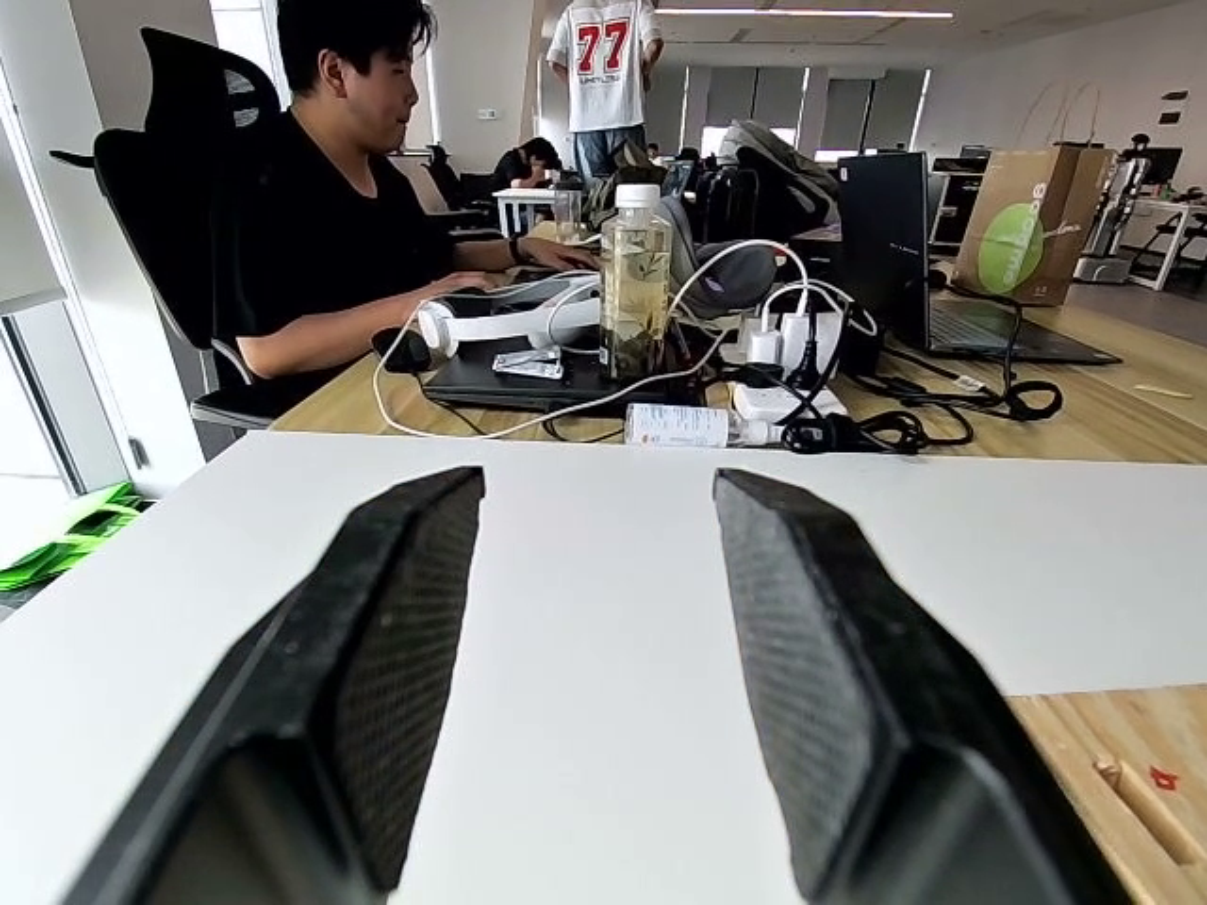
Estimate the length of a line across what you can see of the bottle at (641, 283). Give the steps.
Real span ≈ 6.1 cm
Edges: (603, 283), (667, 284)
Span in pixels = √((667 − 603)² + (284 − 283)²) = 64 px
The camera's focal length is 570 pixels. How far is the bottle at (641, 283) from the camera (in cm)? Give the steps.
Distance from the camera = focal length × real span ÷ span in pixels = 570 × 6.1 ÷ 64 = 54.3 cm
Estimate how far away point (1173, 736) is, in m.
0.221
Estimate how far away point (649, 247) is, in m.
0.526
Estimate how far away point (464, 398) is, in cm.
57.8
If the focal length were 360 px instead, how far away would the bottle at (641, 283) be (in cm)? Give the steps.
Distance from the camera = focal length × real span ÷ span in pixels = 360 × 6.1 ÷ 64 = 34.3 cm
